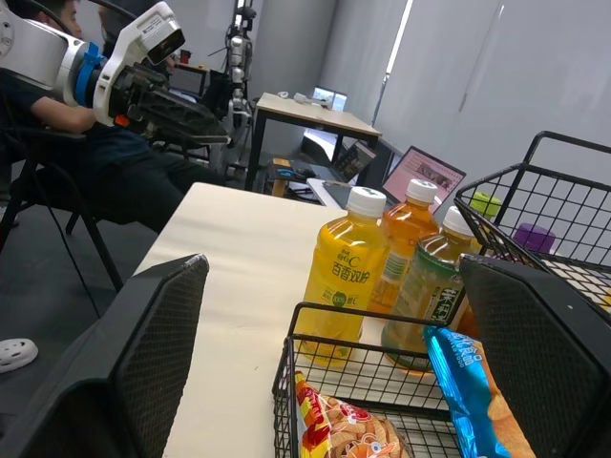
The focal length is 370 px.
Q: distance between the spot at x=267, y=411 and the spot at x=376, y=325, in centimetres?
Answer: 16.9 cm
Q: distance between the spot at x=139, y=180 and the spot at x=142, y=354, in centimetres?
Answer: 128.3 cm
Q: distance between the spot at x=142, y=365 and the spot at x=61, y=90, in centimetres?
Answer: 40.4 cm
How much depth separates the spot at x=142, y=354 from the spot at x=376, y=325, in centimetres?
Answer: 34.7 cm
